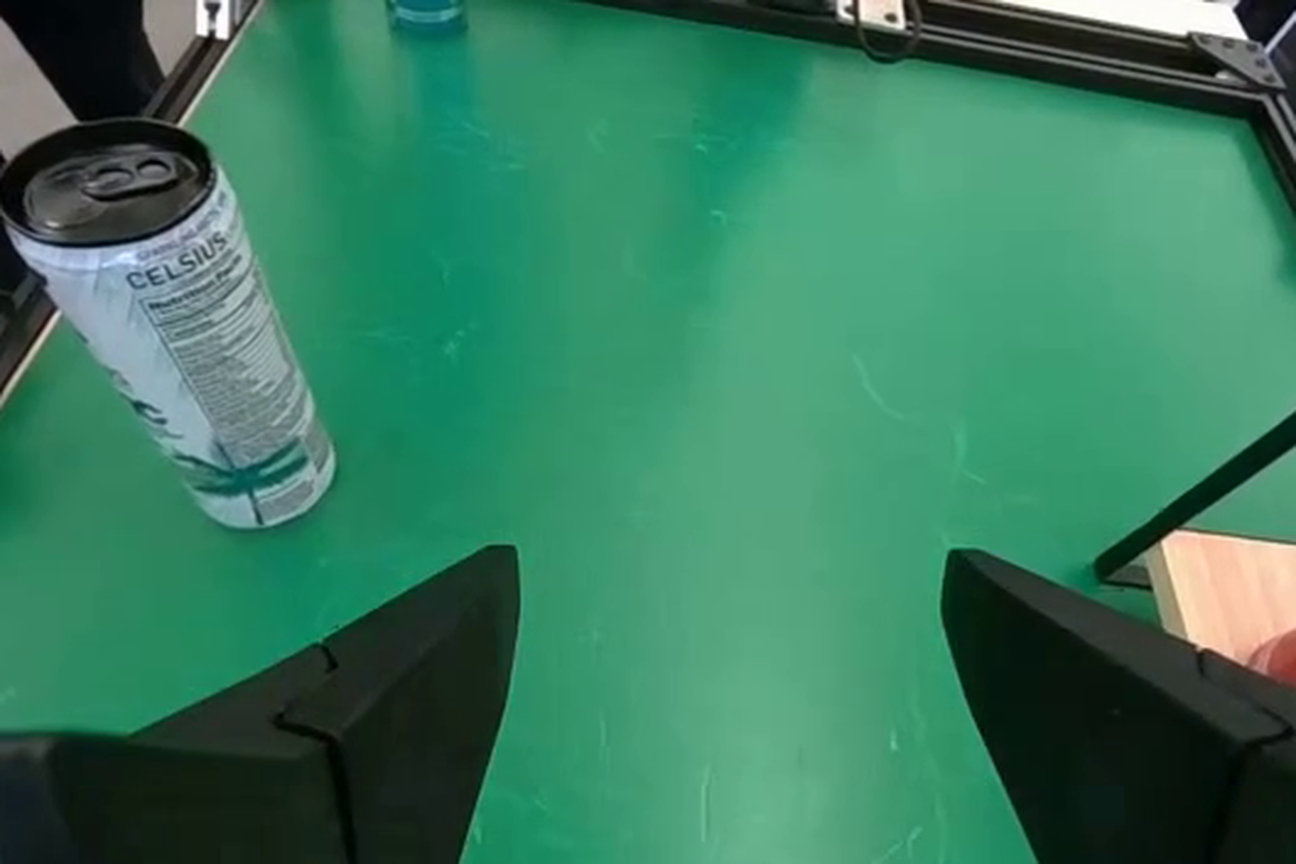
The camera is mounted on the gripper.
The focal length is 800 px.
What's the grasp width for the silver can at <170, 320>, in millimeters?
roughly 55 millimetres

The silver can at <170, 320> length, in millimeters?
I'd say 156 millimetres.

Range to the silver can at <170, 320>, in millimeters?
Approximately 229 millimetres.

